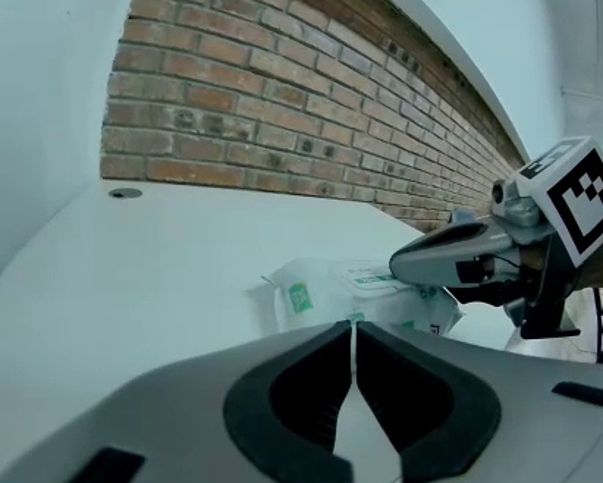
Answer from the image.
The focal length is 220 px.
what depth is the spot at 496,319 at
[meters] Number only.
0.267
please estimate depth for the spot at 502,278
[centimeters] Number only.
12.4
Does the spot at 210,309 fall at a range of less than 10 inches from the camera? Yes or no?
Yes
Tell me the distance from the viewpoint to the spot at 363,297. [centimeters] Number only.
16.6
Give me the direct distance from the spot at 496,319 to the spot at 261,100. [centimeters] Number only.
69.0
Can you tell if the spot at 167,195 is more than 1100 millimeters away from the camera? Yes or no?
No
